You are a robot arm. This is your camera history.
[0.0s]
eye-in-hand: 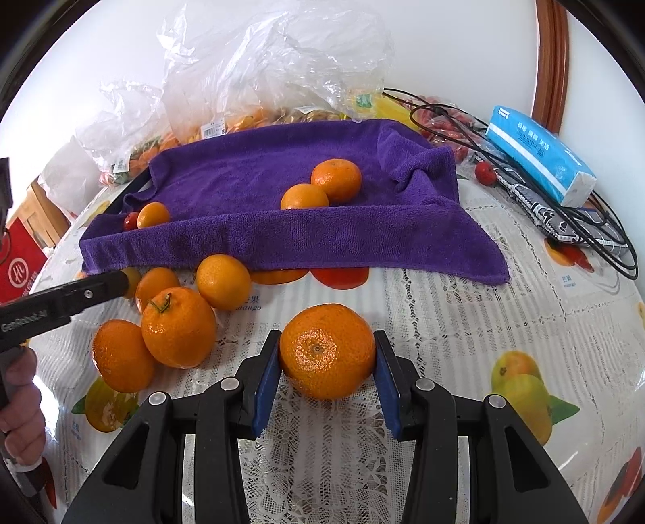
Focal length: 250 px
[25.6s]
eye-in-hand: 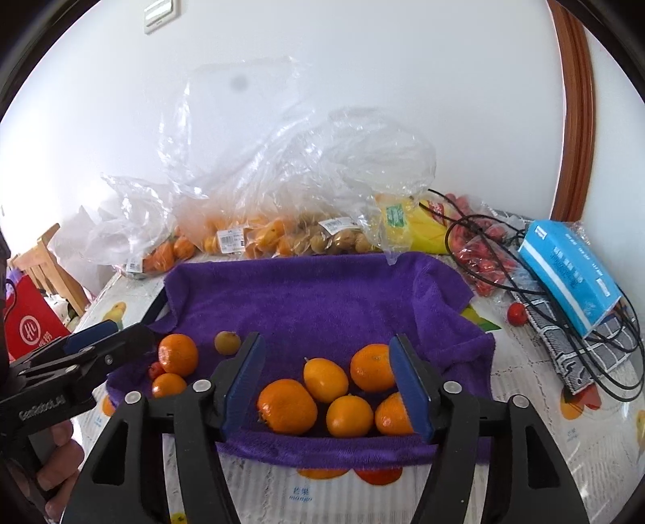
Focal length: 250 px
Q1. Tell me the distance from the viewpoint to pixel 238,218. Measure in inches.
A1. 12.8 inches

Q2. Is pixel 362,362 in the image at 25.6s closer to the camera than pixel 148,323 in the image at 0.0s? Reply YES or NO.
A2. NO

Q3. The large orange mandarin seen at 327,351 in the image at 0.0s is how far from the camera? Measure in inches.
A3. 3.6 inches

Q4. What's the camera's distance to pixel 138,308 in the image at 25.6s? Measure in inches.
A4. 11.7 inches

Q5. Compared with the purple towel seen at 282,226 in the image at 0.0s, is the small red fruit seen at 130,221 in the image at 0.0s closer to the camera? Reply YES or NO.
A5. NO

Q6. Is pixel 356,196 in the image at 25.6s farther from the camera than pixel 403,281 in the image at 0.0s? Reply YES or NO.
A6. YES

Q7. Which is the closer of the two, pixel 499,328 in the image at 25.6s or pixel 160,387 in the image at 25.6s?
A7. Pixel 160,387 in the image at 25.6s

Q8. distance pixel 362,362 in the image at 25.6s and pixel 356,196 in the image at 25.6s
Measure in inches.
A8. 5.8 inches

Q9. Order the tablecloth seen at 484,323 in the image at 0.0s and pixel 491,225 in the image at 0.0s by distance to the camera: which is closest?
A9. The tablecloth seen at 484,323 in the image at 0.0s

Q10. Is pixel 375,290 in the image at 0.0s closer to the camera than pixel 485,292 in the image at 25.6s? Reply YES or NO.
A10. YES

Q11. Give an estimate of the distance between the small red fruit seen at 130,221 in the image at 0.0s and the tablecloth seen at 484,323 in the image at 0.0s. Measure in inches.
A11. 12.3 inches

